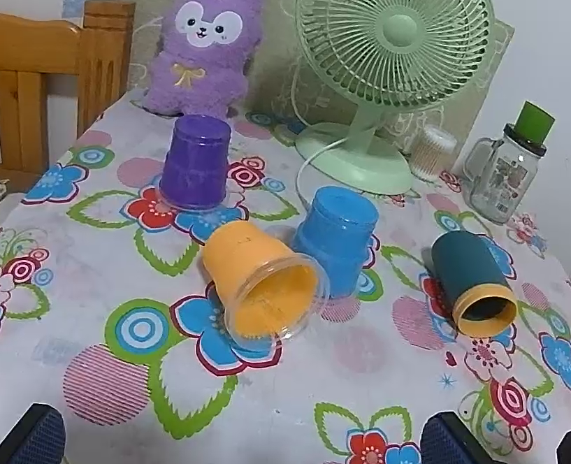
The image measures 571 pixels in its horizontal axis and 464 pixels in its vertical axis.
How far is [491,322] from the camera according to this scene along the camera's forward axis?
390 millimetres

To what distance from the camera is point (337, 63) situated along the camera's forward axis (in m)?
0.445

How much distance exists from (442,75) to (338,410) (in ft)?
1.192

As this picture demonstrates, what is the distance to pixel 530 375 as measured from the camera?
360mm

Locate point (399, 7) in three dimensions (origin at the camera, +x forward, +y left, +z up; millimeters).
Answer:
(384, -119, 230)

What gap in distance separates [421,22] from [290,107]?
0.313 m

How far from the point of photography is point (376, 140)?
2.105ft

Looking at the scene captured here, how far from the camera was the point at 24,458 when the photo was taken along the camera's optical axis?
0.074 m

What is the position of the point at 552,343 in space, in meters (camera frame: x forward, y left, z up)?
(0.415, -0.312, -0.116)

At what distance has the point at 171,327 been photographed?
11.53 inches

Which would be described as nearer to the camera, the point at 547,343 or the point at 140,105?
the point at 547,343

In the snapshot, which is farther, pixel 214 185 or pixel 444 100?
pixel 444 100

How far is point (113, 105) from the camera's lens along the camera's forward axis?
0.568m

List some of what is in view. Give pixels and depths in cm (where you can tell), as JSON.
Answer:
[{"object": "green fan", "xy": [386, 43], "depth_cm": 40.6}, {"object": "orange cup", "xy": [261, 281]}, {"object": "blue cup", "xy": [338, 240], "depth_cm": 33.5}, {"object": "floral tablecloth", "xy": [164, 447], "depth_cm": 22.0}, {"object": "purple cup", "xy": [193, 162], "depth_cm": 38.1}, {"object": "purple plush", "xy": [205, 54], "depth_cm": 52.1}]

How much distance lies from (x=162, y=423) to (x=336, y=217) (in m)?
0.192

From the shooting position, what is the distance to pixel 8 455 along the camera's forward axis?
70 mm

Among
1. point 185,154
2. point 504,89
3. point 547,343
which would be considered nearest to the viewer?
point 185,154

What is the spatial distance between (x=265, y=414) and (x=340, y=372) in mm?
71
